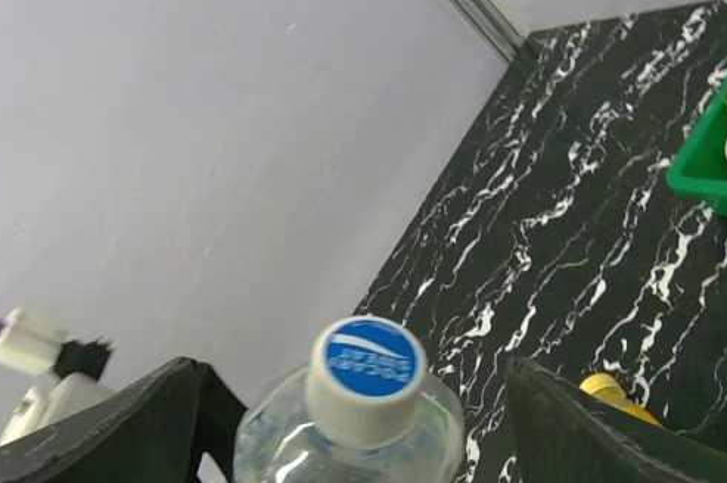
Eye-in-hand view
[INFO] distance from camera to the bottle @ (x=347, y=457): 0.157 meters
[INFO] the green tray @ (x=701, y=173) distance from fingertips: 0.426 meters
[INFO] sideways alignment to the bottle @ (x=347, y=457): left: 0.002 meters
